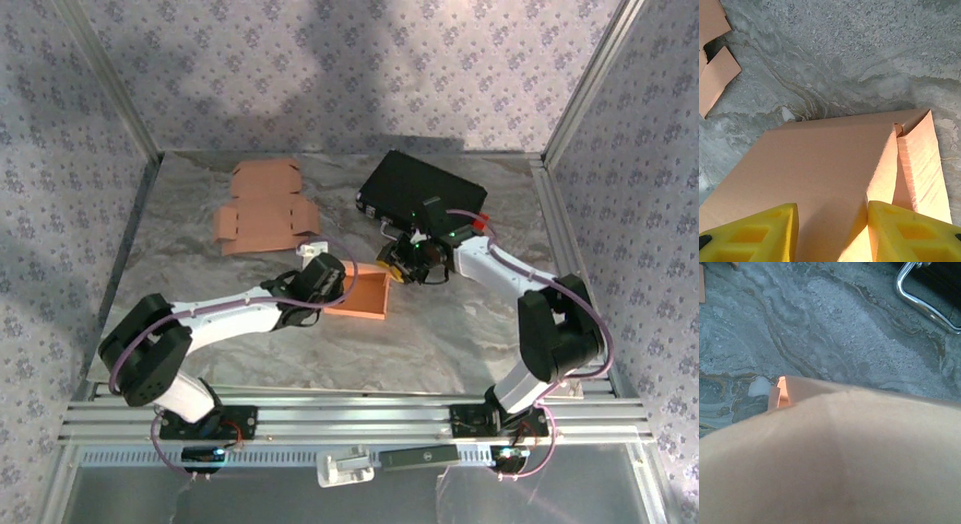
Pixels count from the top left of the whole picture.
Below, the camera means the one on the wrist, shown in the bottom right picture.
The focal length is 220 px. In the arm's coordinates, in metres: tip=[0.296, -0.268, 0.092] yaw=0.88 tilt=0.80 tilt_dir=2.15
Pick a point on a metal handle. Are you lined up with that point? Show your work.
Metal handle: at (930, 308)
Going straight down, the gripper lands at: (783, 468)
Gap right in the picture ≈ 0.151 m
Gap up in the picture ≈ 0.165 m
Picture right, in the arm's axes = (cos(yaw), sin(yaw)) = (cos(0.88), sin(0.88)) = (0.637, 0.771)
Picture up, in the arm's axes = (-sin(yaw), cos(yaw)) = (-0.771, 0.637)
Move = gap right × picture right + gap up × picture up = 0.151 × (0.637, 0.771) + 0.165 × (-0.771, 0.637) = (-0.031, 0.222) m
Target = tip + move = (0.296, -0.268) + (-0.031, 0.222) = (0.265, -0.046) m
Distance to move = √((-0.031)² + 0.222²) = 0.224 m
Lined up (within 0.02 m)? 0.224 ≥ 0.02, so no
